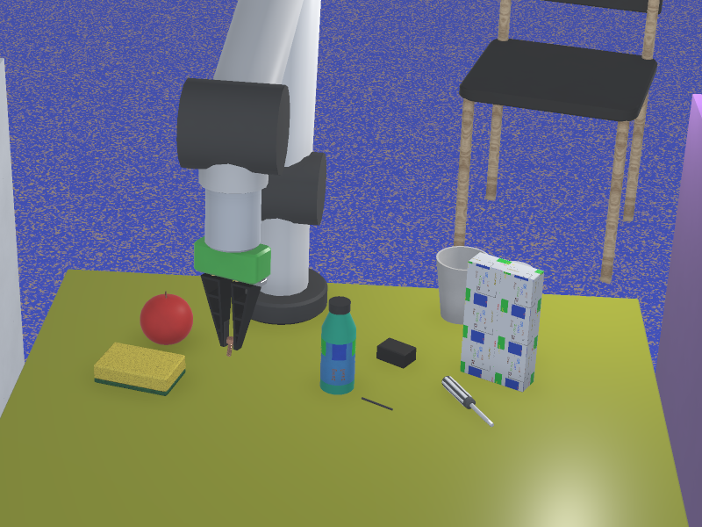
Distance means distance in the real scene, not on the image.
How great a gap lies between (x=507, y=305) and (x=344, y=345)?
0.231 m

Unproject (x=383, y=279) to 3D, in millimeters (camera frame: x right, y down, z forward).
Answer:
(80, 40, 4080)

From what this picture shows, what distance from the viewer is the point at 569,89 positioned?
13.168ft

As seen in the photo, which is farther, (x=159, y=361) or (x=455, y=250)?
(x=455, y=250)

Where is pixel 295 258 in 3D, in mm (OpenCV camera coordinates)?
(-83, -7, 2433)

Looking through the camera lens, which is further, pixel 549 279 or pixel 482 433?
pixel 549 279

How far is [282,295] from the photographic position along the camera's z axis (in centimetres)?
245.4

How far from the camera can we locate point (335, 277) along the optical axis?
408.1 cm

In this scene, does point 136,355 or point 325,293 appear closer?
point 136,355

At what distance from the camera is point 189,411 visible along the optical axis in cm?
222.3

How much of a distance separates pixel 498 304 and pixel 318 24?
1.579ft

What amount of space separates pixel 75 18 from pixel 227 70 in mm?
3946

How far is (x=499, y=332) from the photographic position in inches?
89.65

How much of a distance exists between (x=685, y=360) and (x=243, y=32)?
811mm

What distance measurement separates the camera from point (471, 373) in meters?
2.330

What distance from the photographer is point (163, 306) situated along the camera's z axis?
2.346m

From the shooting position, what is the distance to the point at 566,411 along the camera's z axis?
7.394ft

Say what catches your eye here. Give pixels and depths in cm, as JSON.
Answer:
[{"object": "screwdriver", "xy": [463, 397], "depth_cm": 225.0}, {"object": "block", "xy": [396, 352], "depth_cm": 233.9}]
